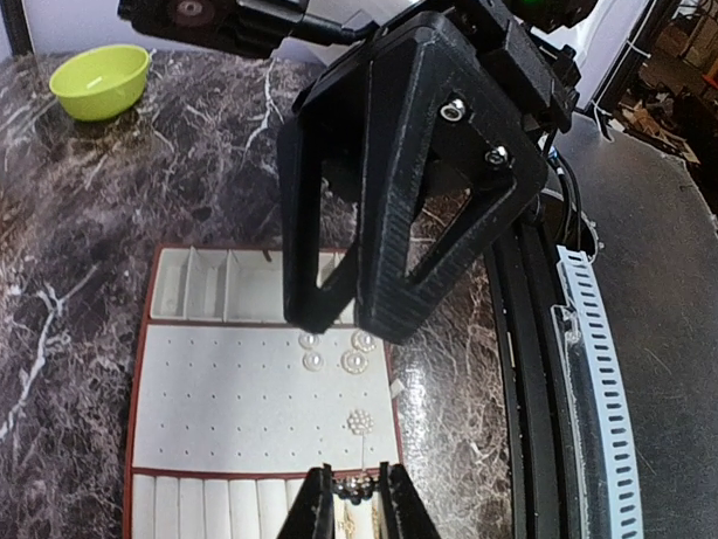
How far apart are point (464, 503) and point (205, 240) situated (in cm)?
26.2

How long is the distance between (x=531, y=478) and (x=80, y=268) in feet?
1.19

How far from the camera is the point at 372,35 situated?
0.405 ft

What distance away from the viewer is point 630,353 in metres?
0.31

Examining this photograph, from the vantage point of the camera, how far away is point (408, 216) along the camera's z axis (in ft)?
0.32

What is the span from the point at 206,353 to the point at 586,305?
12.52 inches

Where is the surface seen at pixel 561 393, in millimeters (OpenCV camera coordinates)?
(158, 96, 275)

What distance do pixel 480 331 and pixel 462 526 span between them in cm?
14.4

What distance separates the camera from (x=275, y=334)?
23.6 centimetres

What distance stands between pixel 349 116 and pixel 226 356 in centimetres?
15.4

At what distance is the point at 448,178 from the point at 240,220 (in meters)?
0.20

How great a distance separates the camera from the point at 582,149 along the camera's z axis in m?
0.50

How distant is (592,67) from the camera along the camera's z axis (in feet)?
1.71

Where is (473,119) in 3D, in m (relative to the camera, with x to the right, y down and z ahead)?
(0.032, -0.042, 0.105)

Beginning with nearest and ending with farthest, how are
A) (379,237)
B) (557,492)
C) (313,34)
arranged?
(379,237)
(313,34)
(557,492)

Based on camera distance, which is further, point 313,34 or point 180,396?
point 180,396

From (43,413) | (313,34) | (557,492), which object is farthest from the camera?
(557,492)

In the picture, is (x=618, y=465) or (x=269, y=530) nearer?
(x=269, y=530)

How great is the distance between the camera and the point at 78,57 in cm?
33.1

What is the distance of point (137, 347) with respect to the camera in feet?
0.69

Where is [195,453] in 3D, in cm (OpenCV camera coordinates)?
(-8.6, 9.8, 18.6)

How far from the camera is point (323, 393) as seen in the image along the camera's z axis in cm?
22.2
